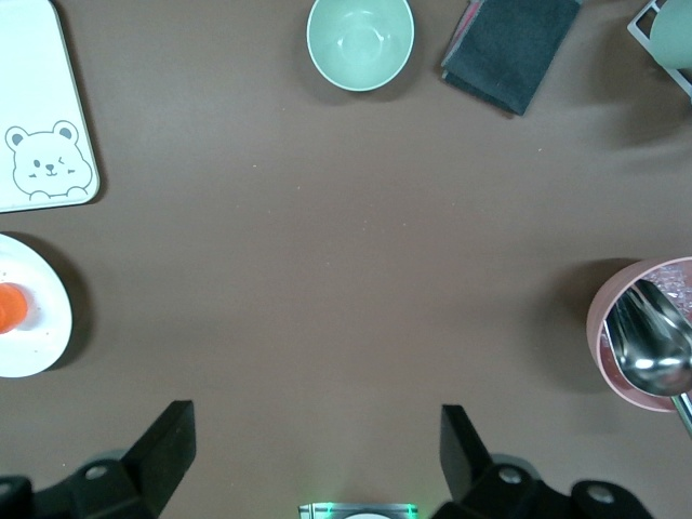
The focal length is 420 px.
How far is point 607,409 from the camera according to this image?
611 millimetres

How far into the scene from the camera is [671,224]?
1.783ft

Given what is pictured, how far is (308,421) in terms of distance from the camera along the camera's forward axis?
0.65m

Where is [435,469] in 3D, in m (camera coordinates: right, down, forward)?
(0.135, 0.327, 0.652)

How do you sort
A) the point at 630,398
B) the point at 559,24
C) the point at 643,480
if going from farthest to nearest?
the point at 643,480 → the point at 630,398 → the point at 559,24

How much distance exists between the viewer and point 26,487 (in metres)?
0.11

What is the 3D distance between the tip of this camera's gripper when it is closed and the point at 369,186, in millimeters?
425

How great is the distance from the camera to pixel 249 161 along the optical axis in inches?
21.97

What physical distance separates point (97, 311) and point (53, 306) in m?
0.06

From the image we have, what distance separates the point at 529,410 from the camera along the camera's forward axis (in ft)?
2.03

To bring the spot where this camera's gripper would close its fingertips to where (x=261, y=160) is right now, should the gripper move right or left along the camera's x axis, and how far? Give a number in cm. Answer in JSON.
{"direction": "left", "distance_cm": 10.6}

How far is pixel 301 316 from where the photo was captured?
23.84 inches

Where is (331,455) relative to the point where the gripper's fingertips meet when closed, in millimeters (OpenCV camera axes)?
(-17, 247, 493)

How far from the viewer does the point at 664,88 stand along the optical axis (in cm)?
50.6

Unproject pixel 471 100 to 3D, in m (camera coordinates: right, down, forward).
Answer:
(0.154, -0.202, 0.523)

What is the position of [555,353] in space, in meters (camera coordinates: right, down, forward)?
(0.295, 0.131, 0.595)

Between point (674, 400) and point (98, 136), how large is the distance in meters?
0.82

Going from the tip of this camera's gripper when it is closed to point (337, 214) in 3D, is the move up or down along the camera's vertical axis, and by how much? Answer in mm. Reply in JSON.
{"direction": "up", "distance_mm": 123}

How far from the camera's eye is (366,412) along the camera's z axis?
2.085 feet

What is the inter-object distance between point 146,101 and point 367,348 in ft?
1.48

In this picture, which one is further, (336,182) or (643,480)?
(643,480)

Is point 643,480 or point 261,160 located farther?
point 643,480

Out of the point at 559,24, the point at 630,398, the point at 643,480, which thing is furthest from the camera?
the point at 643,480

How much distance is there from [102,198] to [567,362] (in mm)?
700

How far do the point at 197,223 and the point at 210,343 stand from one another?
181mm

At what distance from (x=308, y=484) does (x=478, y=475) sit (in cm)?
64.7
